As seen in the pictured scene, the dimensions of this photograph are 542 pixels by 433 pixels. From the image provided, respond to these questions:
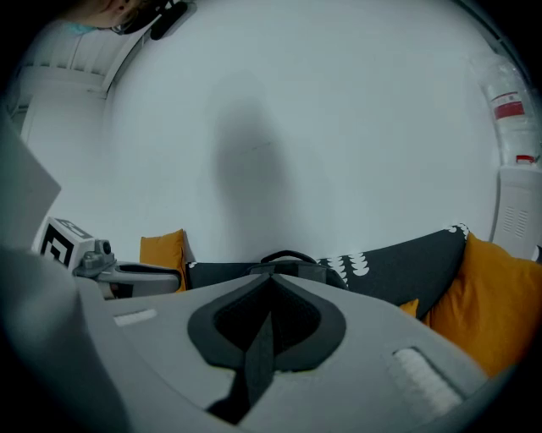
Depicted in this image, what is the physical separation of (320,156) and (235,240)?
372 millimetres

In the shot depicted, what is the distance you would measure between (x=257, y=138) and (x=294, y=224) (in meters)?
0.274

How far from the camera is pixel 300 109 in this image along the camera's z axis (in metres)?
0.287

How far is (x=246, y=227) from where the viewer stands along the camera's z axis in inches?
16.16

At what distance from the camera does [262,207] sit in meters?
0.382

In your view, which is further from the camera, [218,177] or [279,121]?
[218,177]

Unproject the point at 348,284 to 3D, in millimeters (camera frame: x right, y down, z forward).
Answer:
(199, 181, 279)

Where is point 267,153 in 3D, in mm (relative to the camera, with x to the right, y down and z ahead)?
(-12, -173, 340)

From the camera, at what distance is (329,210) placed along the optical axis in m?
0.333

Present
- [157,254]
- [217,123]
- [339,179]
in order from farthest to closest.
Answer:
1. [157,254]
2. [217,123]
3. [339,179]

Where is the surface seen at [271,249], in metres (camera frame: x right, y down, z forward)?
(-0.001, 0.111, 0.407)

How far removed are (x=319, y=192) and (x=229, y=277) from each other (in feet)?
1.350

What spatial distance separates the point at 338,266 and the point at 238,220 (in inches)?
13.21

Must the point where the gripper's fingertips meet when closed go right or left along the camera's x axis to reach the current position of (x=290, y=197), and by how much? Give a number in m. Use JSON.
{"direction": "right", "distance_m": 0.061}

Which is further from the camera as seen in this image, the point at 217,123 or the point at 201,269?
the point at 201,269

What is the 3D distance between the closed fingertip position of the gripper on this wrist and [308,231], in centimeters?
28.0

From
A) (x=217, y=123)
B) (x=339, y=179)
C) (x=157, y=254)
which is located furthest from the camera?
(x=157, y=254)

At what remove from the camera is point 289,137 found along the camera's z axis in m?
0.315

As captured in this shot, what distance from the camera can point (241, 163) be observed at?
0.366 m

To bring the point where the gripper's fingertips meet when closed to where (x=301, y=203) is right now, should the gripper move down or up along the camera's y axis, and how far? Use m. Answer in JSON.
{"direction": "up", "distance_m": 0.085}

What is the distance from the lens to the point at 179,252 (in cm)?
45.3

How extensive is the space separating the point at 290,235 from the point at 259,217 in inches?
4.23

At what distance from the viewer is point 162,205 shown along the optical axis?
1.666 feet

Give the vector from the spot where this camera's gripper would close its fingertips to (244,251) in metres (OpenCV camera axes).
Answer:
(-0.089, 0.076, 0.329)

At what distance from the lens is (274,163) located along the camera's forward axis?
34.2 cm

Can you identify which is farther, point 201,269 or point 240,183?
point 201,269

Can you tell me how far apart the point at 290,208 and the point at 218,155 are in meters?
0.291
